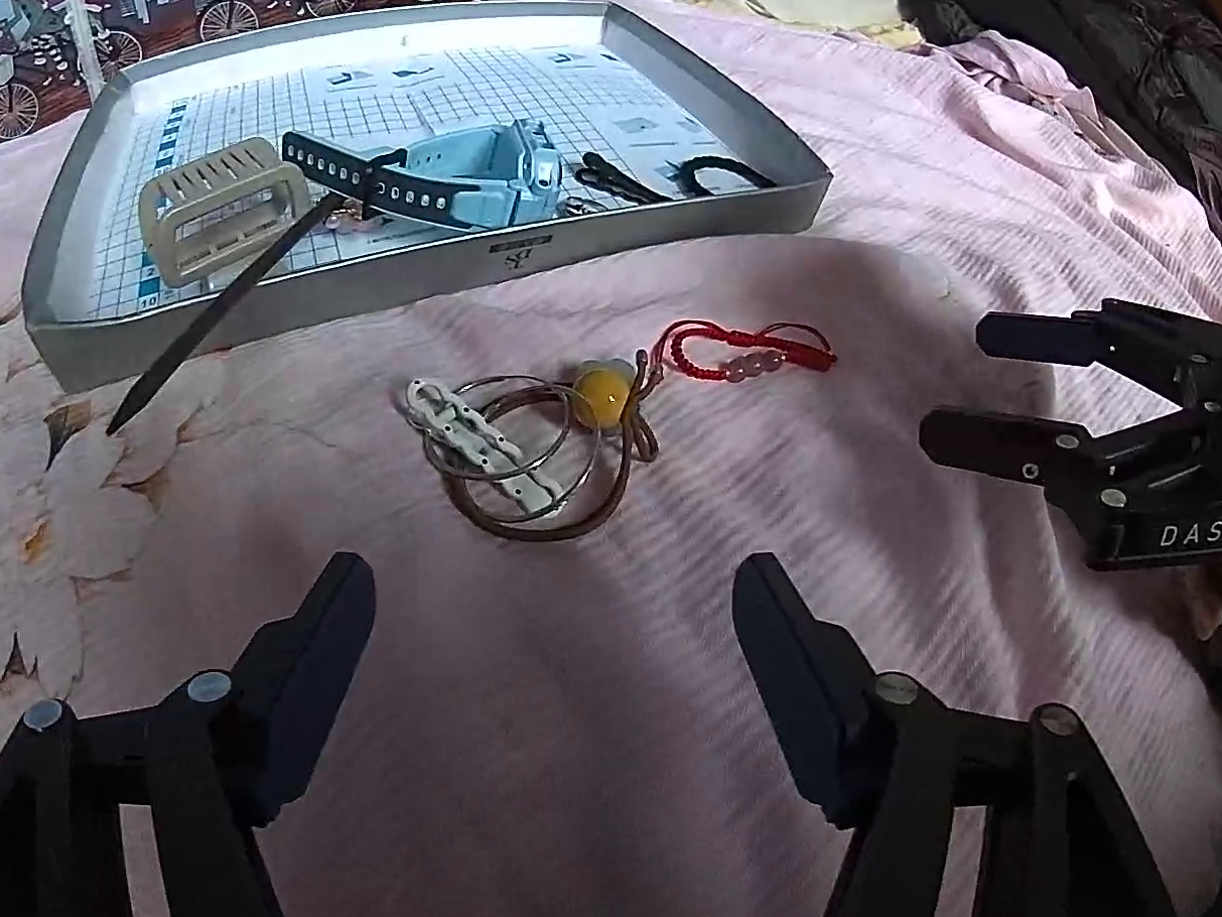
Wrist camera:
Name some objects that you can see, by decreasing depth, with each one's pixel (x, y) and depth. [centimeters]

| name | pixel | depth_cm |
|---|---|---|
| gray tray | [599, 77] | 36.0 |
| black hair clip | [597, 173] | 27.7 |
| light blue watch | [498, 176] | 24.0 |
| red string bracelet | [769, 351] | 21.9 |
| brown cord bracelet | [639, 441] | 18.8 |
| beige plastic hair clip | [198, 218] | 18.1 |

